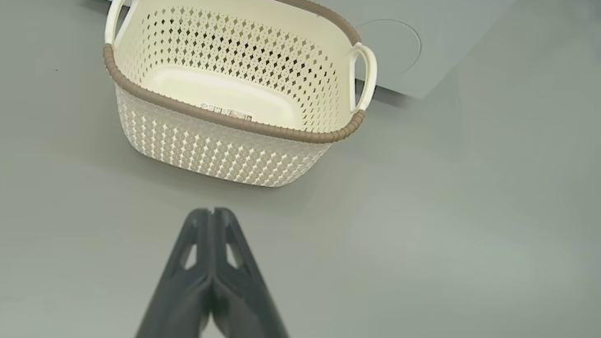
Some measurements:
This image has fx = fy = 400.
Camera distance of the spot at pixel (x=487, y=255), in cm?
58.7
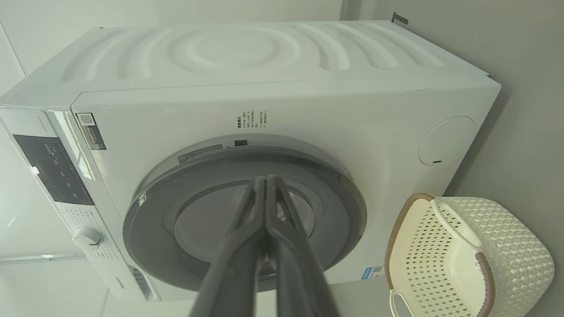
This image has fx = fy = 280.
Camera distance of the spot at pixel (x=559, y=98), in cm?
40.4
